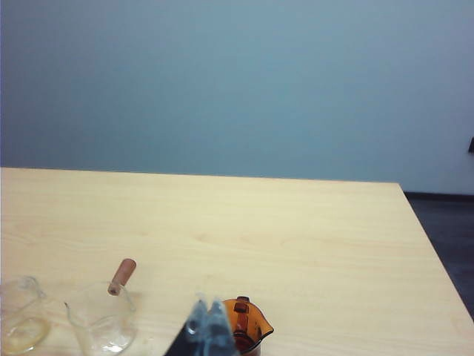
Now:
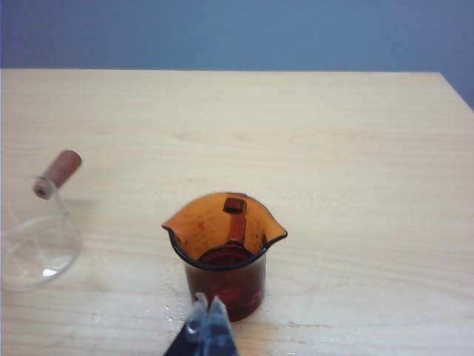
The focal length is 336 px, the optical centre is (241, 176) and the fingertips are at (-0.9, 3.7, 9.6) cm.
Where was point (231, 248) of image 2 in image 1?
[238, 334]
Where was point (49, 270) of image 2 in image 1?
[117, 347]
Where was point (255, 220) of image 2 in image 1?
[254, 318]
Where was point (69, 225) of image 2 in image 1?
[127, 312]
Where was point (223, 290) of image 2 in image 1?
out of view
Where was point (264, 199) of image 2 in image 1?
[262, 294]
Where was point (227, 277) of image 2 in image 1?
out of view
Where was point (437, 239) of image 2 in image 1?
[377, 329]
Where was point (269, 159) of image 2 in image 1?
[265, 260]
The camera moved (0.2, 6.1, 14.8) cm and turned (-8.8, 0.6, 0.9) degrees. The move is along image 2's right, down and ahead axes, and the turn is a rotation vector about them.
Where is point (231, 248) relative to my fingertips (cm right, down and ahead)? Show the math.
Match in image 1: (238, 334)
Lens distortion: small, but the point shifts too little to triangulate reliably
Depth by eye ≈ 23.6 cm
Right of the camera = (x − centre x) × depth / focal length = (231 − 241) × 23.6 / 336 = -0.7 cm
Down from the camera = (y − centre y) × depth / focal length = (248 − 176) × 23.6 / 336 = 5.1 cm
From the fingertips = (right, down, depth) − fingertips = (-0.7, 5.1, 23.6) − (-0.9, 3.7, 9.6) = (0.2, 1.4, 14.0) cm
Between the fingers? no
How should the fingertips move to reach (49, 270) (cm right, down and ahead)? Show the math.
Match in image 1: (117, 347)
Lens distortion: small
With the camera's turn undone = (117, 347) rotated by (8.8, -0.6, -0.9) degrees = (123, 289)
Parallax in x = 123 − 49 = 74 px
Pixels from centre = 123 − 241 = -118 px
Depth = (focal length × move right − pixels from centre × move ahead) / parallax = (336 × 0.2 − (-118) × 14.8) / 74 = (67.2 − (-1746.4)) / 74 = 1813.6 / 74 = 24.5 cm
Right of the camera ≈ -13.8 cm
Down from the camera ≈ 6.8 cm
From the fingertips = (right, down, depth) − fingertips = (-13.8, 6.8, 24.5) − (-0.9, 3.7, 9.6) = (-12.9, 3.1, 14.9) cm
Between the fingers? no
